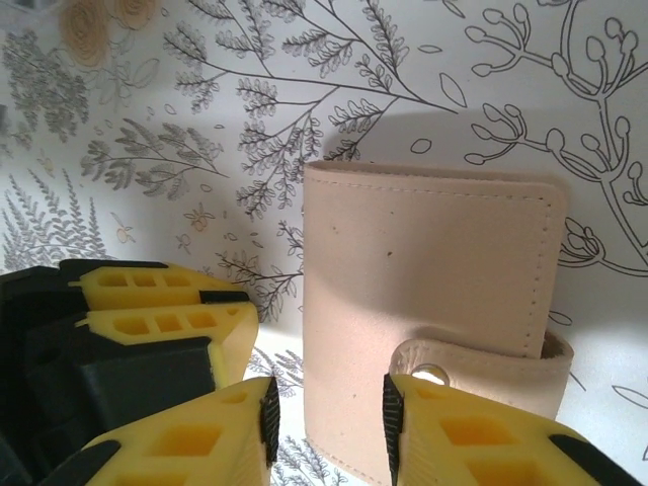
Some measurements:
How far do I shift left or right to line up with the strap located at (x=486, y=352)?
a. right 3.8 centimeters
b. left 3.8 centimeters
a.

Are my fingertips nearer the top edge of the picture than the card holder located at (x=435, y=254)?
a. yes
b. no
b.

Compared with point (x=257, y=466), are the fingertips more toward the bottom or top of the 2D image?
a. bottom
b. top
b.

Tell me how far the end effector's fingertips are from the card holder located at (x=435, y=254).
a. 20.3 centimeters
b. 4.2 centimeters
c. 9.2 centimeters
b.

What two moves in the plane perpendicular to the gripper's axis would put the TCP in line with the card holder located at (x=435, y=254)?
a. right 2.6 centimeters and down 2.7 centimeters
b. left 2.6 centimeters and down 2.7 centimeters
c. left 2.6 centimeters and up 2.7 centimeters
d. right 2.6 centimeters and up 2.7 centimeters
d.

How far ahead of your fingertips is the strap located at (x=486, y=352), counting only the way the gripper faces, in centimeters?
0.6 centimeters

